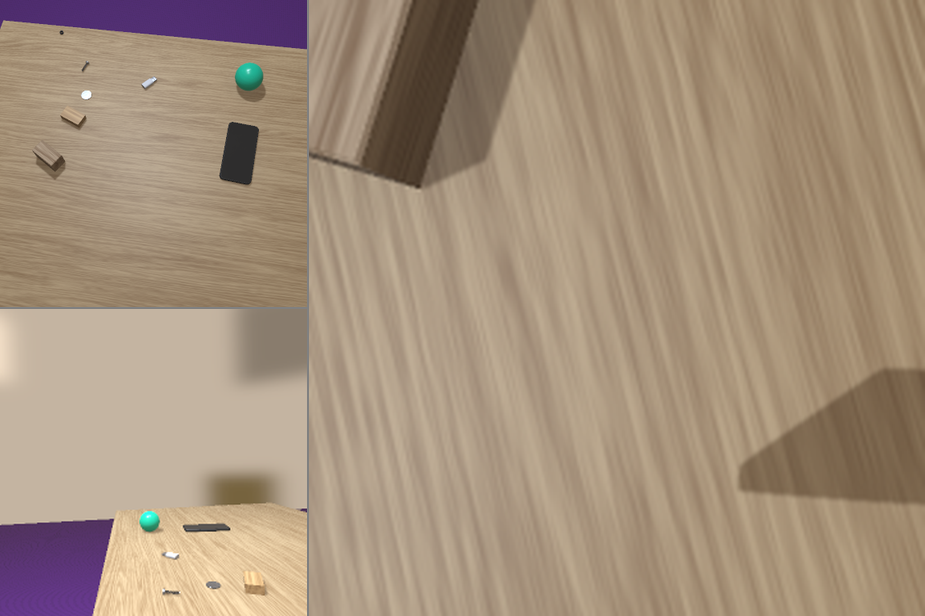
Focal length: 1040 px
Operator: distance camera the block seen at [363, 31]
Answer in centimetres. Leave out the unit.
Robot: 23
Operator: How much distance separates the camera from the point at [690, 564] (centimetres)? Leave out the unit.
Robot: 25
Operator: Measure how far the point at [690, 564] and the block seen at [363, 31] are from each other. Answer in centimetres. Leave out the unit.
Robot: 15
